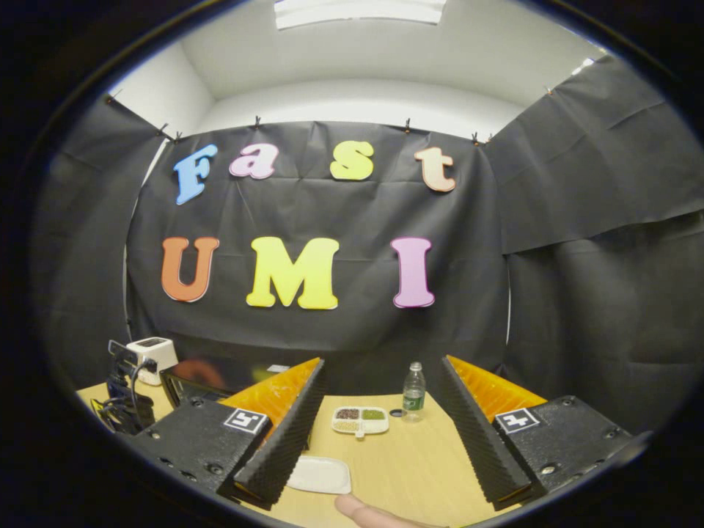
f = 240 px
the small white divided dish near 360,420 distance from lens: 21in
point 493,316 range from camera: 33in
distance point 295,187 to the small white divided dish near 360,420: 41in
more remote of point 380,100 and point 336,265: Point 380,100
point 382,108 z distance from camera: 49in
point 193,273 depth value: 33in
